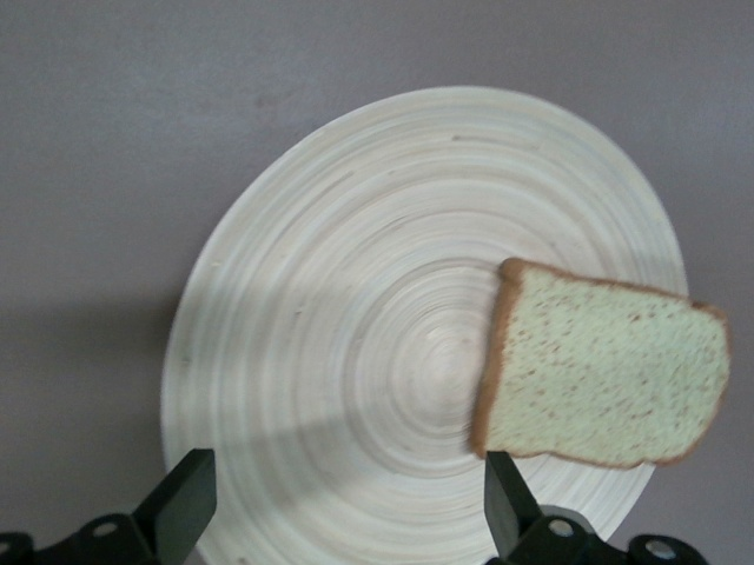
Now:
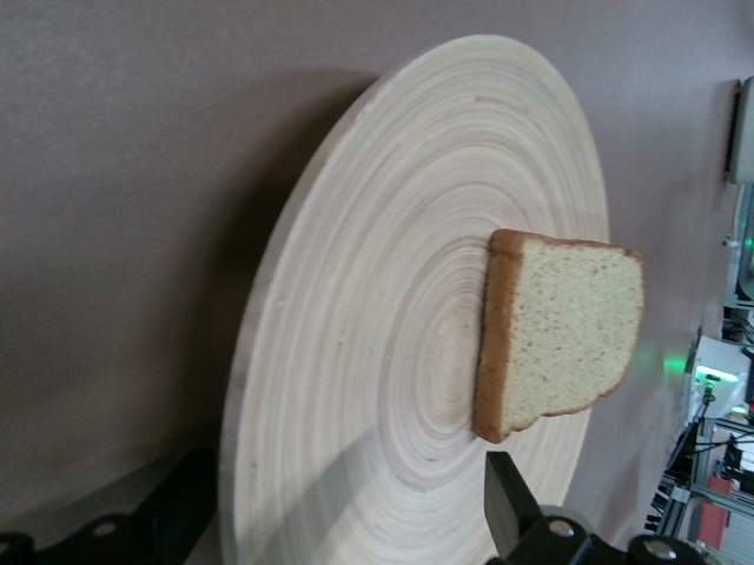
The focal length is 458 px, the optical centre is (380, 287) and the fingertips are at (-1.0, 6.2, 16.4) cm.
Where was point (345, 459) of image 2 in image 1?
[299, 410]
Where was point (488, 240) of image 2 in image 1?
[498, 266]
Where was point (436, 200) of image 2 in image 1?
[418, 220]
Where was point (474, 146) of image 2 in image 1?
[463, 178]
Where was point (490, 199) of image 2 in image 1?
[498, 227]
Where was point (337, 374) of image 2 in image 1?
[293, 335]
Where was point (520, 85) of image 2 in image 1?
[515, 126]
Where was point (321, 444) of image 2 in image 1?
[270, 384]
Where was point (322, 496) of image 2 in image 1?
[271, 439]
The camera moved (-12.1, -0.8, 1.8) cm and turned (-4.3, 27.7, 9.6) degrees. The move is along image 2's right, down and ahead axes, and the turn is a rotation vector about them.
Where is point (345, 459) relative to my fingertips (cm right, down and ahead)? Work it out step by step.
Same point in image 1: (299, 410)
Lens distortion: small
With the camera's turn undone = (299, 410) rotated by (4.3, -27.7, -9.6) degrees = (58, 432)
Parallax in x = 58 - 345 = -287 px
Pixels from centre = 58 - 380 = -322 px
Depth = (focal length * move right - pixels from centre * move ahead) / parallax = (458 * (-12.1) - (-322) * 1.8) / (-287) = (-5541.8 - (-579.6)) / (-287) = -4962.2 / (-287) = 17.3 cm
Right of the camera = (x - centre x) * depth / focal length = (345 - 380) * 17.3 / 458 = -1.3 cm
Down from the camera = (y - centre y) * depth / focal length = (459 - 287) * 17.3 / 458 = 6.5 cm
Offset = (right, down, depth) - fingertips = (-1.3, 6.5, 17.3) - (-1.0, 6.2, 16.4) = (-0.3, 0.3, 0.9) cm
Between the fingers? maybe
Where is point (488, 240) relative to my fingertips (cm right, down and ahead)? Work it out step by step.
Same point in image 1: (498, 266)
Lens distortion: small
With the camera's turn undone = (498, 266) rotated by (4.3, -27.7, -9.6) degrees = (265, 230)
Parallax in x = 265 - 488 = -223 px
Pixels from centre = 265 - 380 = -115 px
Depth = (focal length * move right - pixels from centre * move ahead) / parallax = (458 * (-12.1) - (-115) * 1.8) / (-223) = (-5541.8 - (-207)) / (-223) = -5334.8 / (-223) = 23.9 cm
Right of the camera = (x - centre x) * depth / focal length = (488 - 380) * 23.9 / 458 = 5.6 cm
Down from the camera = (y - centre y) * depth / focal length = (240 - 287) * 23.9 / 458 = -2.5 cm
Offset = (right, down, depth) - fingertips = (5.6, -2.5, 23.9) - (-1.0, 6.2, 16.4) = (6.6, -8.7, 7.5) cm
Between the fingers? no
